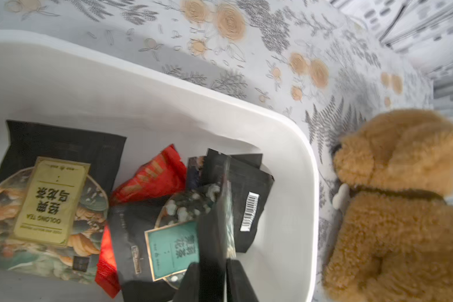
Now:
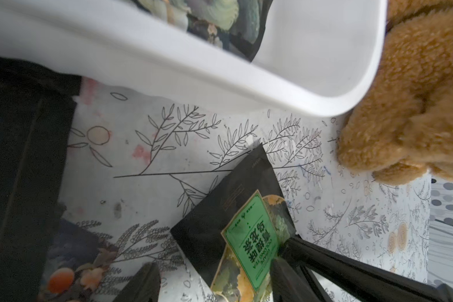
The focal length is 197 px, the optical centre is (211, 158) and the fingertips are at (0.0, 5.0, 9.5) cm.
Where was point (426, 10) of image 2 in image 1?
[379, 191]
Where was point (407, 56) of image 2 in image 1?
[366, 226]
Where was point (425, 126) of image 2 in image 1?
[373, 294]
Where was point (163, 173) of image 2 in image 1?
out of view
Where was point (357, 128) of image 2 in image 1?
[333, 272]
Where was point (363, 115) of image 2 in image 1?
[337, 264]
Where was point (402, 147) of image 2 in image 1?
[363, 298]
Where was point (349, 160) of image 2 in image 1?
[330, 294]
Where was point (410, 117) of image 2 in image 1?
[367, 278]
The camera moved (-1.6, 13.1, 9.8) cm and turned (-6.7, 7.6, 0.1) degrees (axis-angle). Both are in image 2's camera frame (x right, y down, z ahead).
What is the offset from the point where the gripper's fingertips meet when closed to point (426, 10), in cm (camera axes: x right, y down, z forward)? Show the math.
Same point in image 1: (379, 191)
Lens distortion: small
Without the rotation = (379, 191) rotated by (6.7, -7.6, -0.1) degrees = (337, 165)
Shift in y = 165 - 10 = 155 px
Pixels from centre = 165 - 158 = 7 px
Depth = (focal length * move down - pixels from centre * move ahead) / shift = (197 * 13.1 - 7 * 9.8) / 155 = (2580.7 - 68.6) / 155 = 2512.1 / 155 = 16.2 cm
Right of the camera: about 17.8 cm
Down from the camera: about -11.5 cm
From the fingertips = (right, down, depth) - fingertips = (17.8, -11.5, 16.2) - (0.0, 5.0, 9.5) = (17.8, -16.5, 6.7) cm
Is that point where the fingertips would close? no
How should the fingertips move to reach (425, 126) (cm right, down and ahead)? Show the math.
Same point in image 1: (373, 294)
Lens distortion: small, but non-square pixels can throw off triangulation
Depth by eye: about 14.8 cm
Right of the camera: about 16.2 cm
Down from the camera: about -2.3 cm
From the fingertips = (right, down, depth) - fingertips = (16.2, -2.3, 14.8) - (0.0, 5.0, 9.5) = (16.2, -7.3, 5.3) cm
Is that point where the fingertips would close? no
